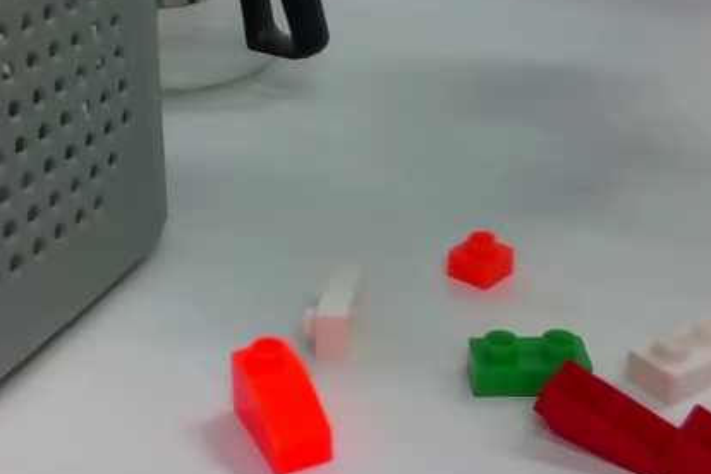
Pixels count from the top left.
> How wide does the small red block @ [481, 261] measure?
The small red block @ [481, 261]: about 2.0 cm.
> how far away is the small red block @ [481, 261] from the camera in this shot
I'd estimate 34.1 cm.
